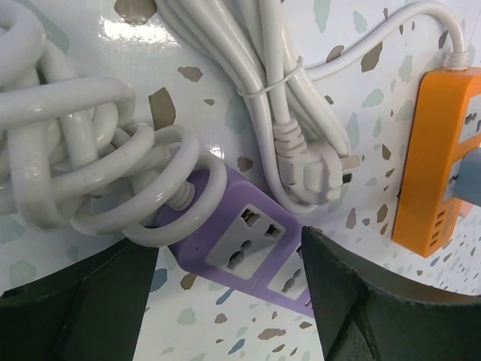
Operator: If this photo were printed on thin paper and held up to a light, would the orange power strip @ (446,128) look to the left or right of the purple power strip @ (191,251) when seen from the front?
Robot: Right.
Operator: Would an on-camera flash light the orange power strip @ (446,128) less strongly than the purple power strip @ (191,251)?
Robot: Yes.
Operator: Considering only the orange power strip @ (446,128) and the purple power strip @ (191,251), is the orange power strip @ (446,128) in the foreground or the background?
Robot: The background.
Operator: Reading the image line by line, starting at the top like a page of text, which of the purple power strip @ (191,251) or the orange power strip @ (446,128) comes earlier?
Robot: The orange power strip.
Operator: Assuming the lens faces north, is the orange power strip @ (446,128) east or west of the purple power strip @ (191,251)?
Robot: East.
